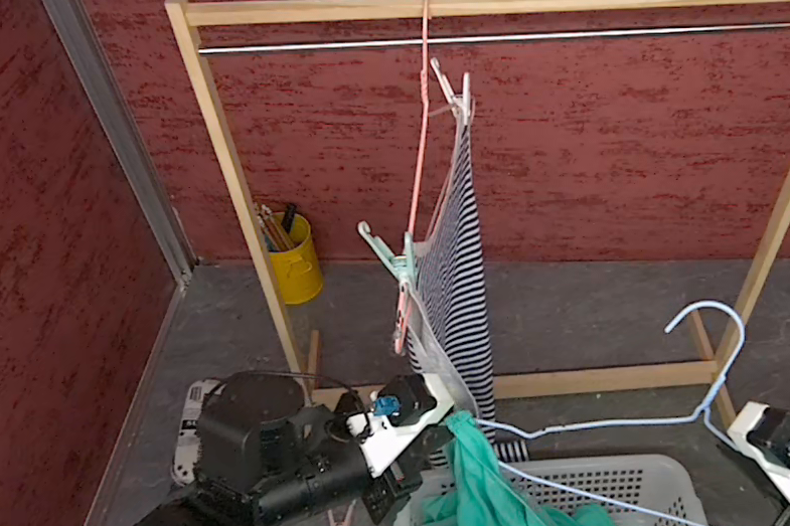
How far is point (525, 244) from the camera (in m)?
1.235
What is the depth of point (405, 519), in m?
0.837
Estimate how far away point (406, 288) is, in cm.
61.4
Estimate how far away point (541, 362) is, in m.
1.118
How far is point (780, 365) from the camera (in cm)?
111.4
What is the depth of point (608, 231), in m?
1.206
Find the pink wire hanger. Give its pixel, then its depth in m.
(401, 322), 0.595 m
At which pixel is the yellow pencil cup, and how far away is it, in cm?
(299, 281), 112.3 cm
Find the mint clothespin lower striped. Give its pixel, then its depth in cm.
(404, 267), 60.7 cm
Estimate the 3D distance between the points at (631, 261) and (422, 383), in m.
0.765
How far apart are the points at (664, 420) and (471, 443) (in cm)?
17.0
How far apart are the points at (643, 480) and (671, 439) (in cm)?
14.4
